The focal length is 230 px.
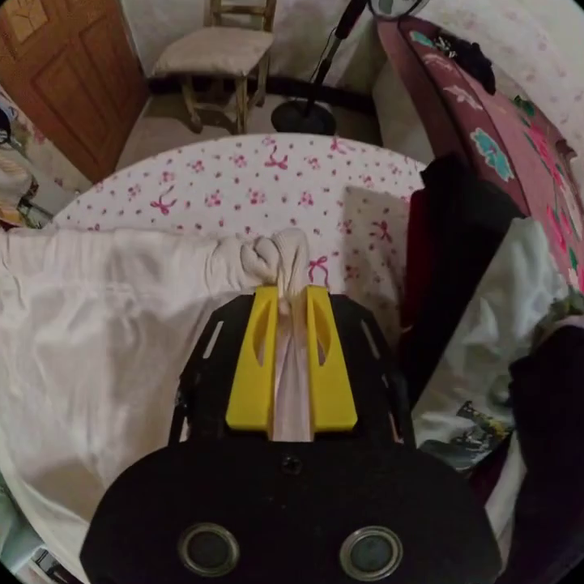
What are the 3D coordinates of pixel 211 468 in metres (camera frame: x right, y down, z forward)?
(-0.019, 0.043, 0.043)

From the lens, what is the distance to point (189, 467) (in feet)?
0.139

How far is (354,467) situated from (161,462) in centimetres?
4.8

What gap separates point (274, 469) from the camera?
4.4cm

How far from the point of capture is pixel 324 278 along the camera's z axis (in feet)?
0.709

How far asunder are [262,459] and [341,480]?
0.064 ft

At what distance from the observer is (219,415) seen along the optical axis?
0.199 ft

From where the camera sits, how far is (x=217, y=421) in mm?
59

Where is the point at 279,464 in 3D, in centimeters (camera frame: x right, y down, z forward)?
(-0.3, 4.1, 4.5)

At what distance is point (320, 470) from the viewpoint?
4.4cm

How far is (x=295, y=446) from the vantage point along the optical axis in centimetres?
4.9

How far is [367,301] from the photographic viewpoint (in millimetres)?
218

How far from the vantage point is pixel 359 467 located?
0.043 metres

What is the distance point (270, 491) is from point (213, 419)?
0.093 ft

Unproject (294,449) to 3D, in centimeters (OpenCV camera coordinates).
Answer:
(0.1, 3.9, 4.8)
